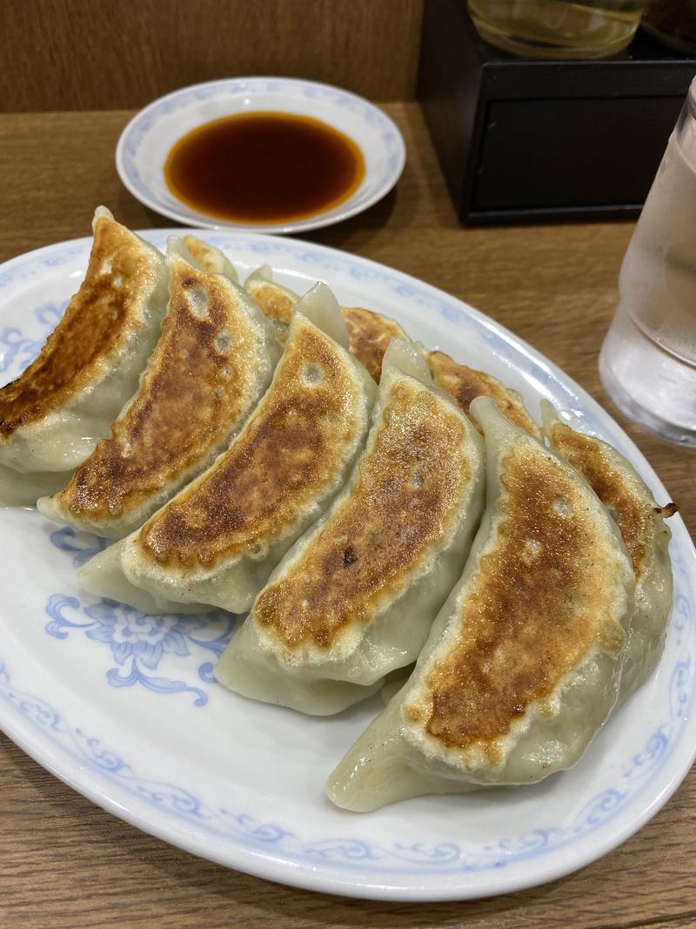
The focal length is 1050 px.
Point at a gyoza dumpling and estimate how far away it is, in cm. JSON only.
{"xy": [509, 640], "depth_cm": 22.5}
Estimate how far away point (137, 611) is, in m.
0.261
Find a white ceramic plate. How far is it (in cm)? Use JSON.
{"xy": [255, 97], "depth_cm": 41.3}
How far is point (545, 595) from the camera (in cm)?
22.7
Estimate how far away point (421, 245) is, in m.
0.373
